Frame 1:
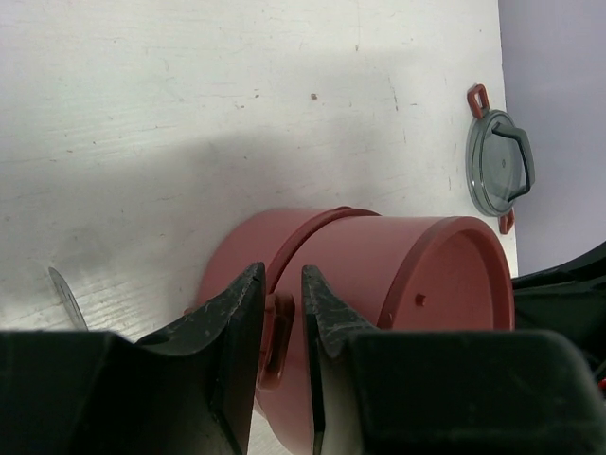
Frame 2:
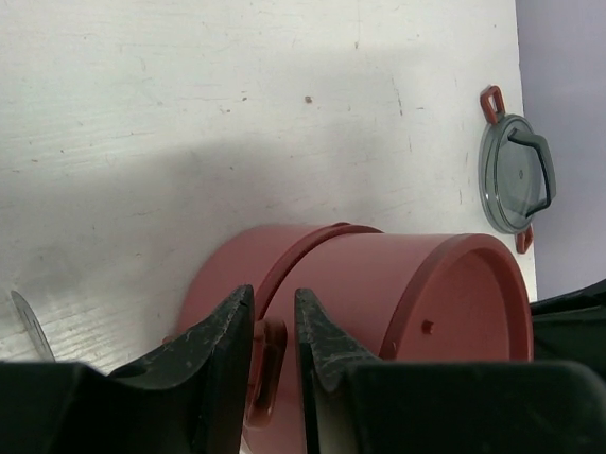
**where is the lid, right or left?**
right

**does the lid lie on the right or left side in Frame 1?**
right

